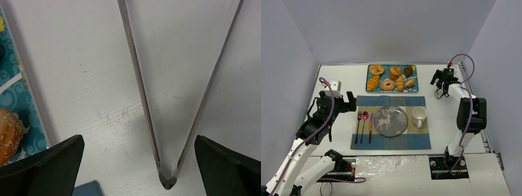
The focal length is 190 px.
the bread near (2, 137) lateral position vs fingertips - Left by 15.9 cm.
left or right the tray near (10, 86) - Left.
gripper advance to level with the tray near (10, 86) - 11.2 cm.
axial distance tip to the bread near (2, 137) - 3.7 cm.
